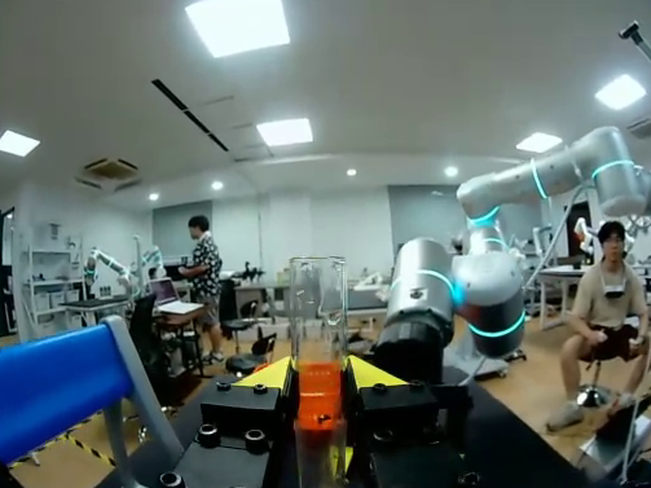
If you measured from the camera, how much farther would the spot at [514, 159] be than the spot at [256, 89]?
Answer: 1.71 m
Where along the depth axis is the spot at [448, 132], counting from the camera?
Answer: 3.21 m
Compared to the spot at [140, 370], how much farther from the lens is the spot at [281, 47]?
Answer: 1.45 m
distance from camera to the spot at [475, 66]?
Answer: 1.79 m
